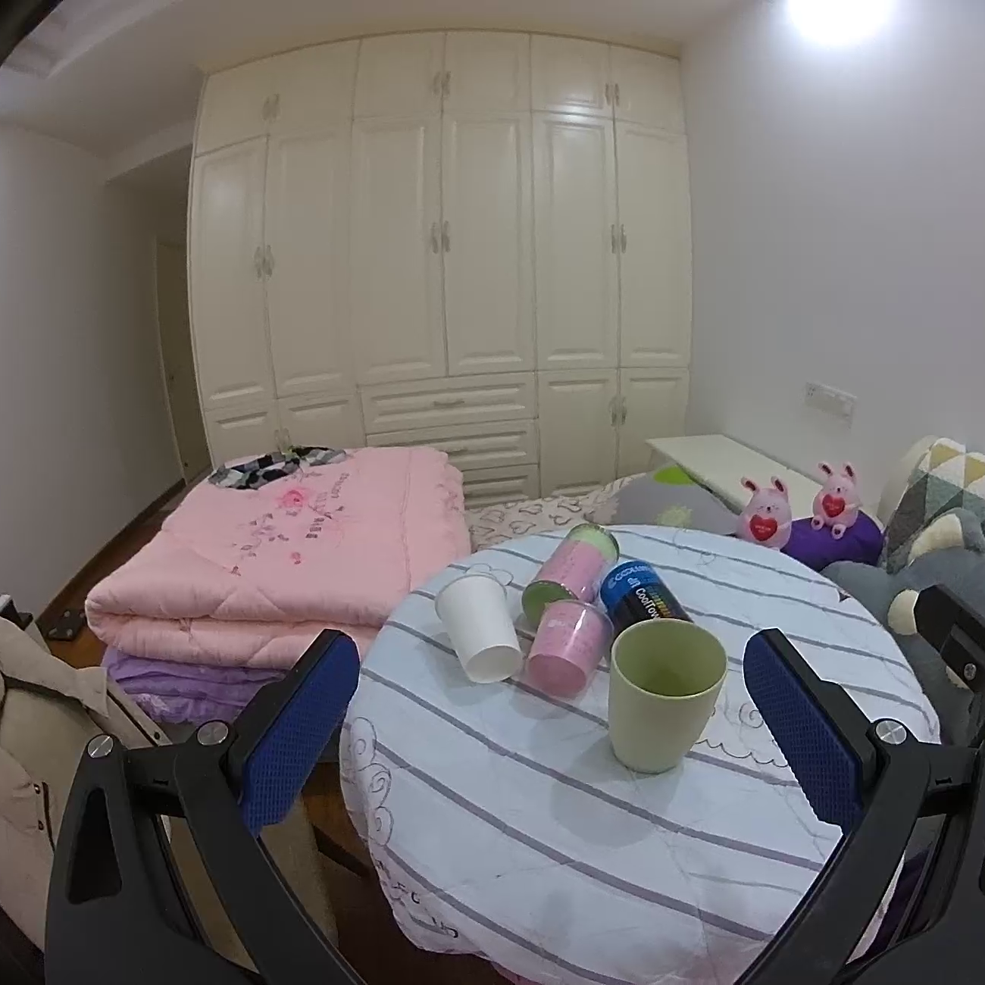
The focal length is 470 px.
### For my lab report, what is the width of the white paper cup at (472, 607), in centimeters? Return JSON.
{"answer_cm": 5.7}

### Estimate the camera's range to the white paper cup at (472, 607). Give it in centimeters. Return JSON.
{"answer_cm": 40.6}

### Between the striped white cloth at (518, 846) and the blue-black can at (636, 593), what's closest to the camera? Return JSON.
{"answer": "striped white cloth"}

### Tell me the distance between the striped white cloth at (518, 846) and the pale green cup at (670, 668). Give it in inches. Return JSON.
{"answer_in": 6.6}

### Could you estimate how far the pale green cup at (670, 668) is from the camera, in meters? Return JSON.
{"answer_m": 0.319}

